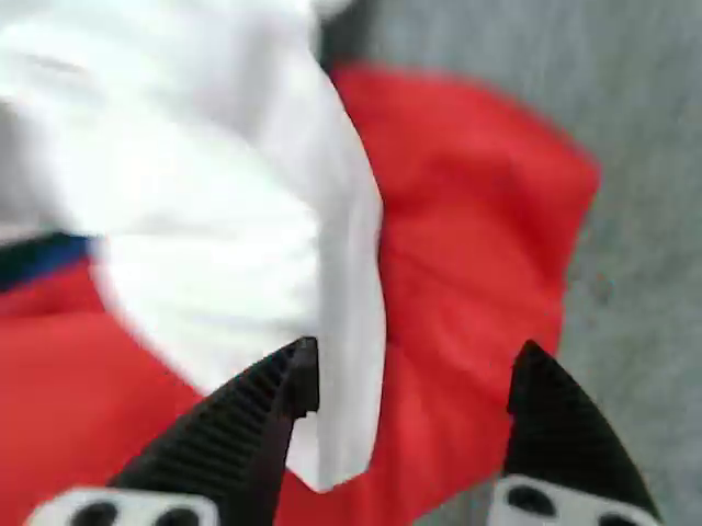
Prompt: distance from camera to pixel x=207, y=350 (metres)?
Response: Close to 0.192m.

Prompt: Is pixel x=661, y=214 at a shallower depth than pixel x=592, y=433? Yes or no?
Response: no

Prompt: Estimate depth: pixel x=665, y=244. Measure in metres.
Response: 0.201m.

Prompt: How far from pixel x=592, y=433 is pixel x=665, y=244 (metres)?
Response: Approximately 0.144m.

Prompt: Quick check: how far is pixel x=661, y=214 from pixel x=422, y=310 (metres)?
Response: ~0.102m

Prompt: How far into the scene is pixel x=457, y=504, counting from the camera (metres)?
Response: Its depth is about 0.218m.

